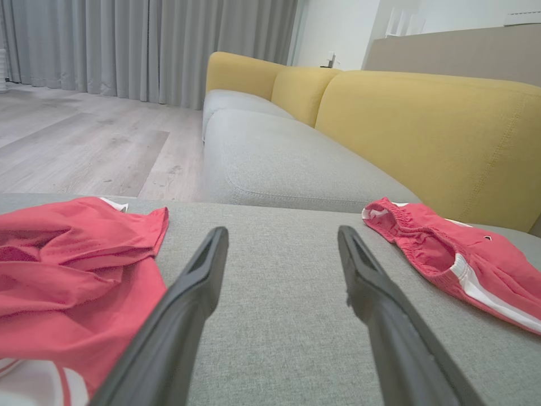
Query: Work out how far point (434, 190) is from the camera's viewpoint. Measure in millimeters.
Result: 753
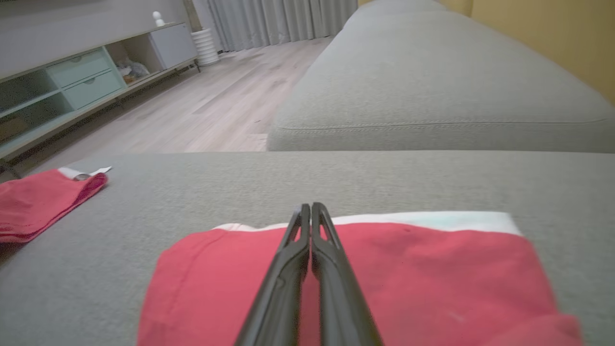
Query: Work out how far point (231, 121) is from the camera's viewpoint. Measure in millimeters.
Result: 1366
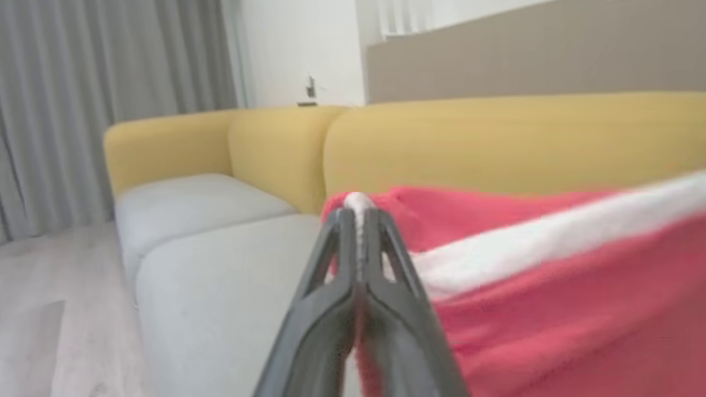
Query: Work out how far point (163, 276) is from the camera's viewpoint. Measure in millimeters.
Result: 1090
